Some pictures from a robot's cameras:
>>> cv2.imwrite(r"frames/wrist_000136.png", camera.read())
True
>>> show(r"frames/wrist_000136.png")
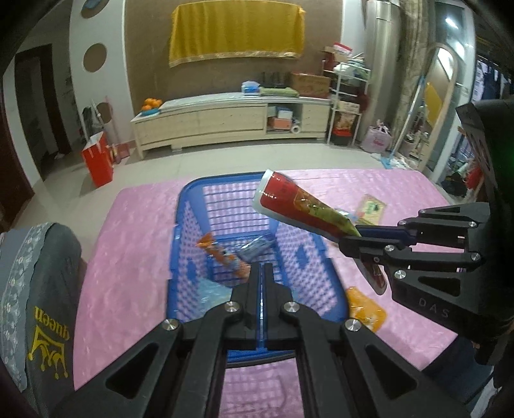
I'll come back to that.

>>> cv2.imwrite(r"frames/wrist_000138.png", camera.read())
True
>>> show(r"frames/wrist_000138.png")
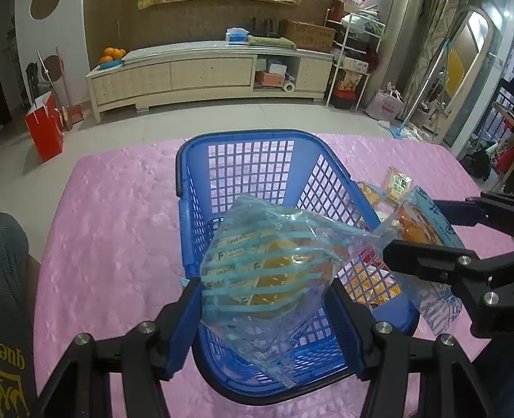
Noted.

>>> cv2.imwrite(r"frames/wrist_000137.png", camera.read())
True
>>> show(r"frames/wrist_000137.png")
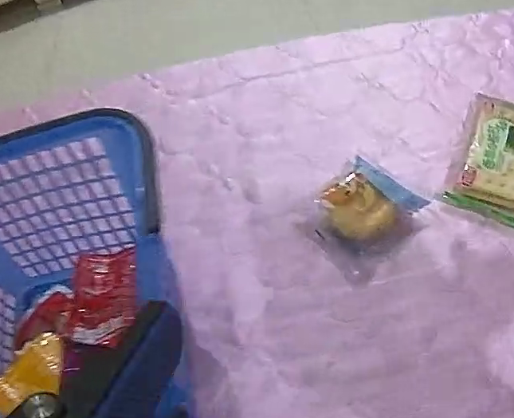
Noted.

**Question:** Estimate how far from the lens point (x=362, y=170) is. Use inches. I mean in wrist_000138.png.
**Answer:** 18.5

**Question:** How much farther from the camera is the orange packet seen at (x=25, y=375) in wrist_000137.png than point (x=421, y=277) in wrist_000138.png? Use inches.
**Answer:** 6.6

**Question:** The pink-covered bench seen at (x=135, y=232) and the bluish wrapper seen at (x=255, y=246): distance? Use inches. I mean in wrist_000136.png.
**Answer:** 11.1

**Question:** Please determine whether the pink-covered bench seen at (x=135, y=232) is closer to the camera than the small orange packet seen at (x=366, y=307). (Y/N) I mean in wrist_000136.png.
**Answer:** N.

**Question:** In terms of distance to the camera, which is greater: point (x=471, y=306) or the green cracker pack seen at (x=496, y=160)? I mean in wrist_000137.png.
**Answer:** green cracker pack seen at (x=496, y=160)

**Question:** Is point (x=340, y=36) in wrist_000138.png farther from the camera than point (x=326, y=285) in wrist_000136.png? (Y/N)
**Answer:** Y.

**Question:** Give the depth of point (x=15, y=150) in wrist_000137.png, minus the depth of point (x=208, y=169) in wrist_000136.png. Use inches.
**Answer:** -42.3

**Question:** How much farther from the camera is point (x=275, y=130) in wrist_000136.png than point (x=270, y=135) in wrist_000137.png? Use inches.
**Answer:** 47.8

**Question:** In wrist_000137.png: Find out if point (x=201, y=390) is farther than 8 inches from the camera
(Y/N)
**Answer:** Y.

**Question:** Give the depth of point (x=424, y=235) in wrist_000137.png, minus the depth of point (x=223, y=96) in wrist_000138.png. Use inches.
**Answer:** -45.6

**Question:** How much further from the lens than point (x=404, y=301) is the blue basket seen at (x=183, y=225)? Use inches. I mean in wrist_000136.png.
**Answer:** 7.0

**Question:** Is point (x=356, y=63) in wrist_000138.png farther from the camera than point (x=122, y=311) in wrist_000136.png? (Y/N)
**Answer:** Y.

